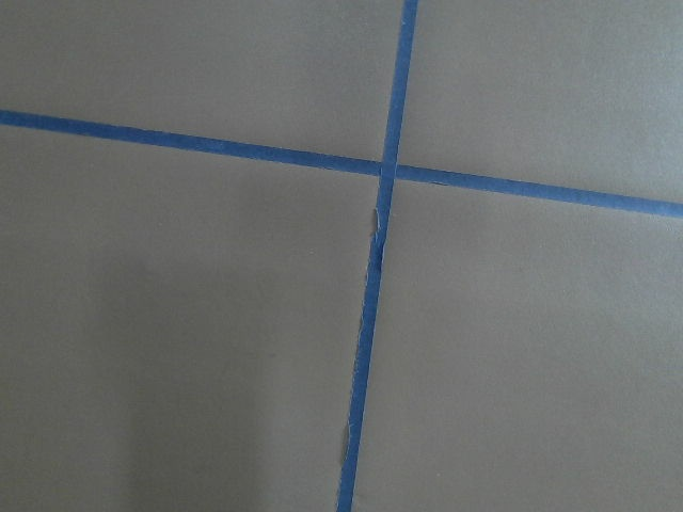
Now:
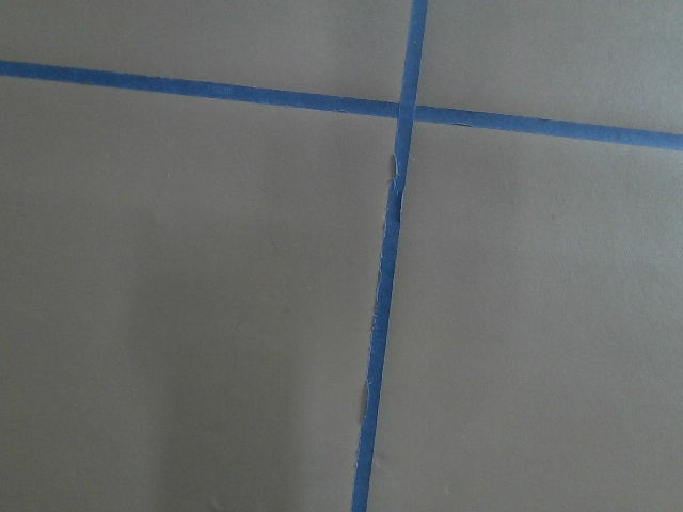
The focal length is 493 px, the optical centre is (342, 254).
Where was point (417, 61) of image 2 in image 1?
[398, 124]
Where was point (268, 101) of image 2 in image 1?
[259, 157]
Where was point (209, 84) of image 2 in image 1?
[203, 139]
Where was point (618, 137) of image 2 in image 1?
[578, 198]
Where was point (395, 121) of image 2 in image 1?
[377, 178]
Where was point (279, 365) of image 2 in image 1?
[263, 408]
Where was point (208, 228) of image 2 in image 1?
[198, 276]
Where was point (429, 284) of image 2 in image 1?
[407, 331]
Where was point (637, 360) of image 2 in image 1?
[597, 402]
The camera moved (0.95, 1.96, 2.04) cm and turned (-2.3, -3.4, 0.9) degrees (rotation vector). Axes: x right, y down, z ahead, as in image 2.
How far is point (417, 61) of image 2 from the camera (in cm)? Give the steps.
Match in image 1: (398, 124)
Lens distortion: small
Corrected for the turn = (398, 124) rotated by (2.3, 3.4, -0.9) degrees = (426, 100)
Shift in y = 100 - 61 = 39 px
Pixels from centre = 100 - 254 = -154 px
Depth = (focal length * move down - pixels from centre * move ahead) / shift = (493 * 1.96 - (-154) * 2.04) / 39 = (966.28 - (-314.16)) / 39 = 1280.44 / 39 = 32.8 cm
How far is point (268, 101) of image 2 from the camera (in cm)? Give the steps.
Match in image 1: (259, 157)
Lens distortion: small
Corrected for the turn = (259, 157) rotated by (2.3, 3.4, -0.9) degrees = (287, 138)
Shift in y = 138 - 101 = 37 px
Pixels from centre = 138 - 254 = -116 px
Depth = (focal length * move down - pixels from centre * move ahead) / shift = (493 * 1.96 - (-116) * 2.04) / 37 = (966.28 - (-236.64)) / 37 = 1202.92 / 37 = 32.5 cm
